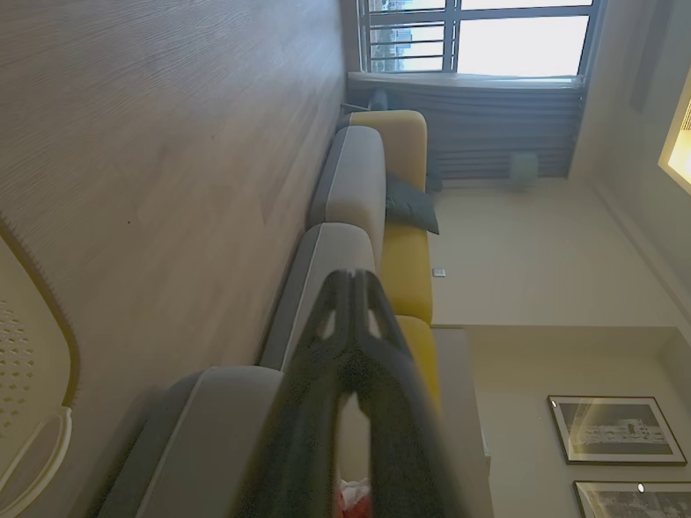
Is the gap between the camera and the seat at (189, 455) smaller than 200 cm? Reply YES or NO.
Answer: YES.
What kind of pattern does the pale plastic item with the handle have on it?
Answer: Rows of small holes
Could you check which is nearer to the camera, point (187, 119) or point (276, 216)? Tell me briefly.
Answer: Going with point (187, 119).
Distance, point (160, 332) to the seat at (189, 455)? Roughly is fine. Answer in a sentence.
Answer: I'd say 29 cm.
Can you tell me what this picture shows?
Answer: It is a sideways view of a living room with a grey and yellow sofa, a wooden floor, a curtained window and framed pictures on the wall, seen past a gripper.
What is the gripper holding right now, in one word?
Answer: Nothing
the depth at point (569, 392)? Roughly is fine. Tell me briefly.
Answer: 259 cm from the camera.
